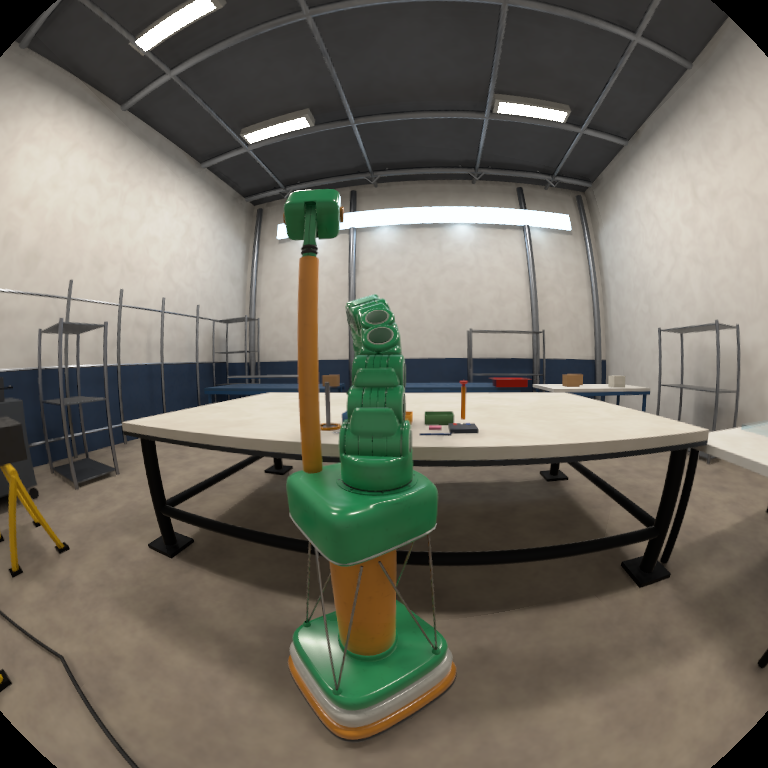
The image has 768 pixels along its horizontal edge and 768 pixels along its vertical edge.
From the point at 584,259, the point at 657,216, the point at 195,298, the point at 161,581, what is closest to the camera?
the point at 161,581

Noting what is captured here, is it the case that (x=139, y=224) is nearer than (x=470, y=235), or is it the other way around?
(x=139, y=224)

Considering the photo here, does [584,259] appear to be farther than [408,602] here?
Yes

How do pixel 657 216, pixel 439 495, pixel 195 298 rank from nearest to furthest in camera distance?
pixel 439 495
pixel 657 216
pixel 195 298

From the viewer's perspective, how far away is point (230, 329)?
265.80 inches

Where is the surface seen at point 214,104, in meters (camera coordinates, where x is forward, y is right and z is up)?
(3.060, -2.936, 4.841)

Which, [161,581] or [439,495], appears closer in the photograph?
[161,581]

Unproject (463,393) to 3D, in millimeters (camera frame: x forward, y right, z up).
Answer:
(1253, 336, -40)

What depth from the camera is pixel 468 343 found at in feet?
19.613

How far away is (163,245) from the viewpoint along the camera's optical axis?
13.985 ft

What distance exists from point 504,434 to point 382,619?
0.838 meters

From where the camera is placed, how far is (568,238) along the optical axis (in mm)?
5973

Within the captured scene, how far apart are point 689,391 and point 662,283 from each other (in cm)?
200.7

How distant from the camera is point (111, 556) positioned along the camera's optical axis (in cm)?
113.8

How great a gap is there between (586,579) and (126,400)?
19.506 feet

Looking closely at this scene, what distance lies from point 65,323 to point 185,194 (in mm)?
4462

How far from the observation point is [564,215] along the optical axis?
5736 millimetres

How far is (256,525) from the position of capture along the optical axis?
6.258 ft

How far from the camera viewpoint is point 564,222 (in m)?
5.756

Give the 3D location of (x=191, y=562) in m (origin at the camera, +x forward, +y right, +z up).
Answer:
(1.342, -1.151, -1.067)

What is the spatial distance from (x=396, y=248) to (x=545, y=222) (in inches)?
146.44

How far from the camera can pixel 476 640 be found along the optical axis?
91.4cm

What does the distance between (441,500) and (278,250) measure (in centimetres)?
726.6
